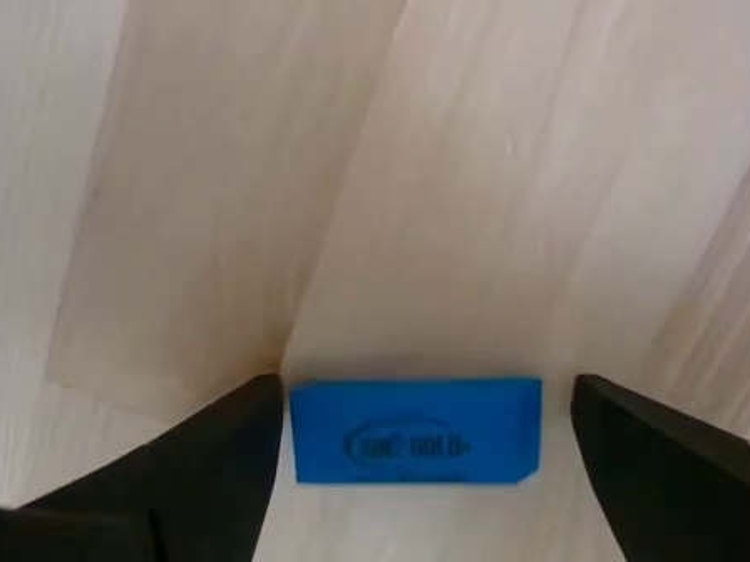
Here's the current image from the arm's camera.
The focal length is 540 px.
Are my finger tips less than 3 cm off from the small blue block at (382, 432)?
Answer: yep
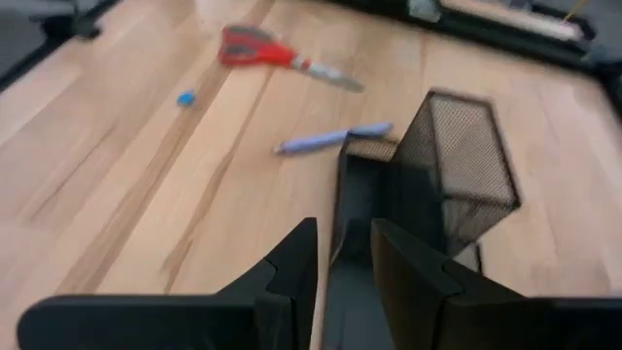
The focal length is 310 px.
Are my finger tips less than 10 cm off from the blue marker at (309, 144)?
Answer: nope
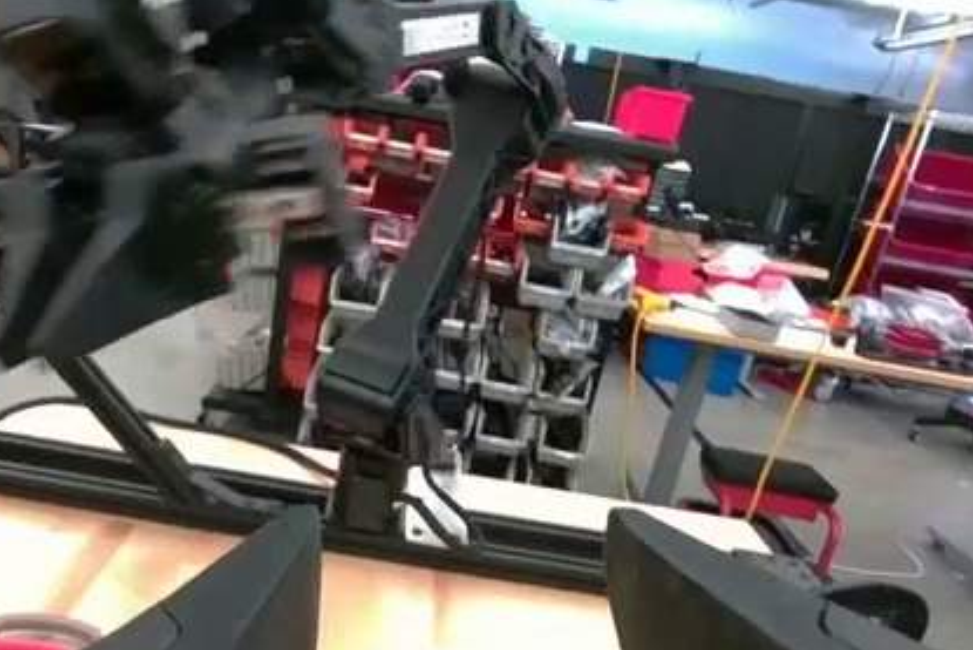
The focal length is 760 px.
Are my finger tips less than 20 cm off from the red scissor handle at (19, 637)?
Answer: nope
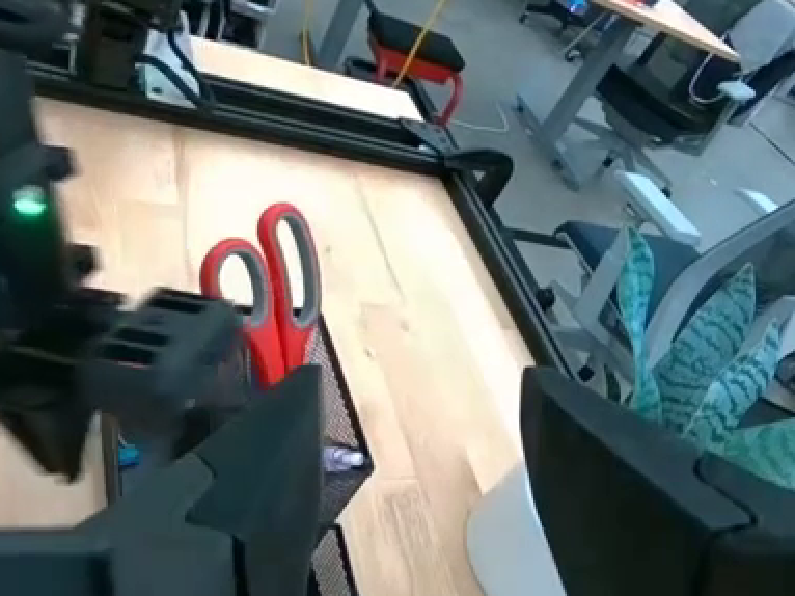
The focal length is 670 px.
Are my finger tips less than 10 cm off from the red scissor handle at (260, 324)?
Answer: nope
